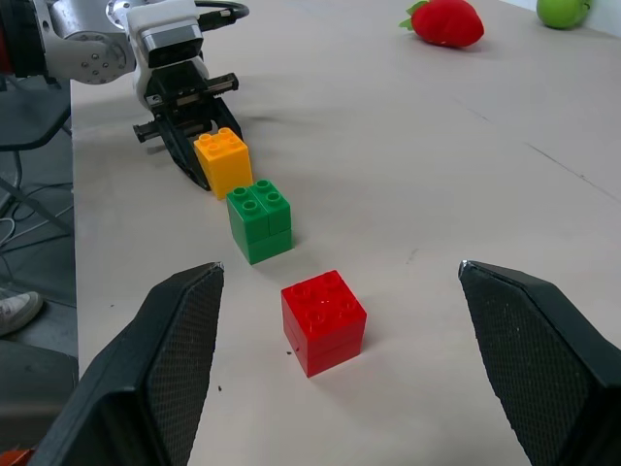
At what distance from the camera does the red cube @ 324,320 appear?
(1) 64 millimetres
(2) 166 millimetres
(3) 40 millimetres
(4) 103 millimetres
(2)
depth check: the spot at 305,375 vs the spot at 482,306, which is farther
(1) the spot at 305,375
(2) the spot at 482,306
(1)
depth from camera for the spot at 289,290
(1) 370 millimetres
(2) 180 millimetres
(2)
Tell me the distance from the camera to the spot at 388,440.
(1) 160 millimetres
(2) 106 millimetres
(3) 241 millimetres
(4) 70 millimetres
(1)
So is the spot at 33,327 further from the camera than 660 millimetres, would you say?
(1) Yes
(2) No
(1)
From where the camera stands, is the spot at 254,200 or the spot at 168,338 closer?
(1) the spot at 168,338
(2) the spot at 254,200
(1)
